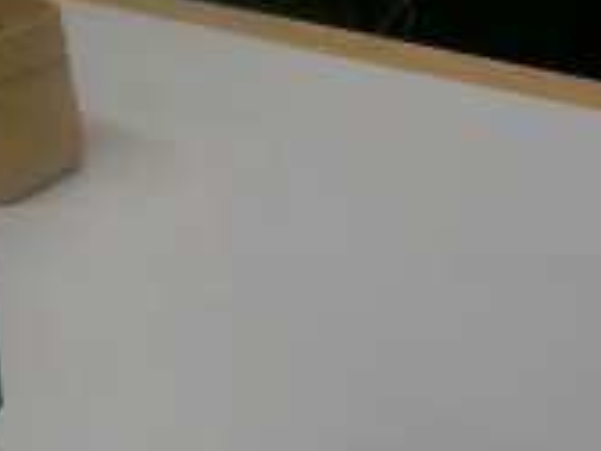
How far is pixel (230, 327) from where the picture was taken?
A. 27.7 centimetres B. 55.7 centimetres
A
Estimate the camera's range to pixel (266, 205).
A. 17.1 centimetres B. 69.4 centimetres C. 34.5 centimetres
C
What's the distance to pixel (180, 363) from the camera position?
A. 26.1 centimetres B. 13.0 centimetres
A
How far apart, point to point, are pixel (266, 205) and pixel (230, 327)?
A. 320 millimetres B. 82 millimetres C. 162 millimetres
B
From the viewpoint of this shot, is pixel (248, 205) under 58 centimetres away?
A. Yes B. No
A
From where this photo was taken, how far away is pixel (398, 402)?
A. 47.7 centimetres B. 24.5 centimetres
B
